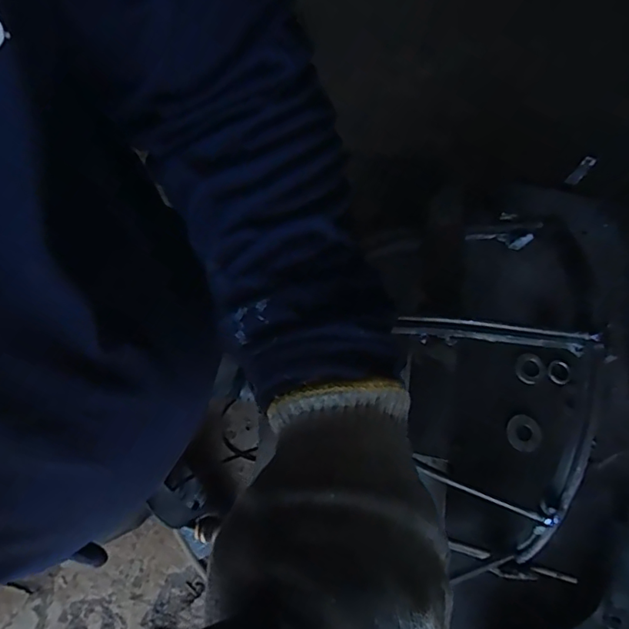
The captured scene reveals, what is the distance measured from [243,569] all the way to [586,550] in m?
0.281

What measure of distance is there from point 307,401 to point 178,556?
1.056 metres

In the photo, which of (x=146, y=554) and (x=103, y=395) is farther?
(x=146, y=554)

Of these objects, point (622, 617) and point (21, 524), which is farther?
point (622, 617)

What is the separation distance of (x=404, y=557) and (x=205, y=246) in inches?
6.44

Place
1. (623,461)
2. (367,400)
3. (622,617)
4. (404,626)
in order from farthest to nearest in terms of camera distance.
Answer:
(623,461), (622,617), (367,400), (404,626)

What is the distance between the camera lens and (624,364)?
0.427 meters

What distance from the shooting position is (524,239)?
41.5cm

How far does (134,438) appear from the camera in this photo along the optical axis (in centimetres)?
27.8

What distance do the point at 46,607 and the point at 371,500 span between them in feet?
3.862

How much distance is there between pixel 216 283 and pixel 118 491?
0.129 meters

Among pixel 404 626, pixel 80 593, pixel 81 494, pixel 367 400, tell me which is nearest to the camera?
pixel 404 626

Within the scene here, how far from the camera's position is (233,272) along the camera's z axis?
255 mm

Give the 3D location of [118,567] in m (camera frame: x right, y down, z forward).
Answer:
(-0.413, 0.535, 1.123)

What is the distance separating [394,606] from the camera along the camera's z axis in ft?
0.622

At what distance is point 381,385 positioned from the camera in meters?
0.240

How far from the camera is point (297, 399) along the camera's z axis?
236 mm

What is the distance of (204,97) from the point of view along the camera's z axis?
0.806ft

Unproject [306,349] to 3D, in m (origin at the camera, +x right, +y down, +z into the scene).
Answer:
(-0.004, 0.015, 0.234)

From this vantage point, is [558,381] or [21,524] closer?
[21,524]

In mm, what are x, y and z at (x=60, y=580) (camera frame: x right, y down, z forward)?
(-532, 557, 1113)

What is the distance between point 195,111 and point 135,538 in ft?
3.646

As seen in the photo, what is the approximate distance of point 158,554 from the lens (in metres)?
1.133
